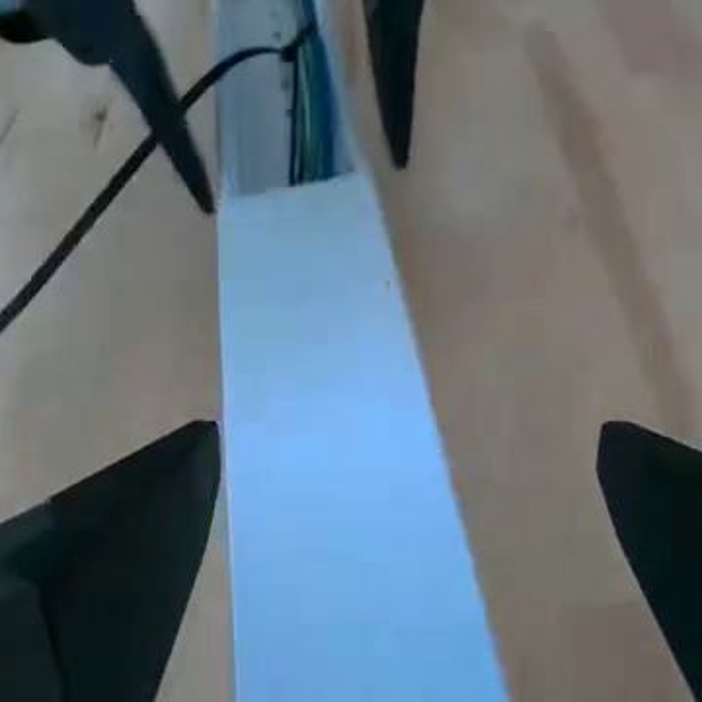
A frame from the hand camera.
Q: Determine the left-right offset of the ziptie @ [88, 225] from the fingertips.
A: Relative to the jaws, the side-to-side position of the ziptie @ [88, 225] is 5.0 in left.
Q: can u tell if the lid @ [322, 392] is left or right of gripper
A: With respect to the fingers, the lid @ [322, 392] is located on the left.
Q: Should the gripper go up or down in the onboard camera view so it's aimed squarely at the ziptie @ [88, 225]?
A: In image space, the end effector points at the ziptie @ [88, 225] after moving up.
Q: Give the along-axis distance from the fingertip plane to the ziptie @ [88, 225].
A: The fingertips would draw even with the ziptie @ [88, 225] after a forward move of 7.1 in.
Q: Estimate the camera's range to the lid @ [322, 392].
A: Measured from the camera, the lid @ [322, 392] is 6.0 in away.
